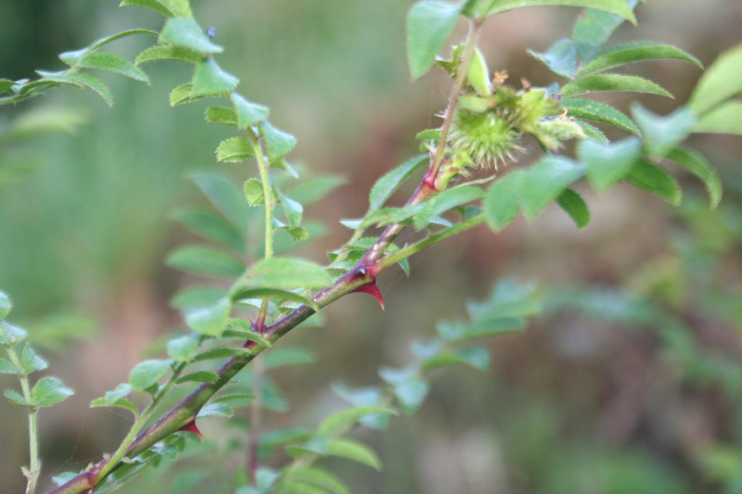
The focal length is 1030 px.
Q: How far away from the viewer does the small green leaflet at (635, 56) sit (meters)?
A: 0.190 m
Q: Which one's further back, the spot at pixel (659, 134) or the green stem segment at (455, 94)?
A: the green stem segment at (455, 94)
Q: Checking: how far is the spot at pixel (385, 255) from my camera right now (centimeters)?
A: 18.4 cm
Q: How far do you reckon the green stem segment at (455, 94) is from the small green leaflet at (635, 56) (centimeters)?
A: 3.8 cm
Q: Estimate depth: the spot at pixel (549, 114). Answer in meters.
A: 0.187 m
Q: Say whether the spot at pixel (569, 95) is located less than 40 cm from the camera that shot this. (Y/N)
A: Y
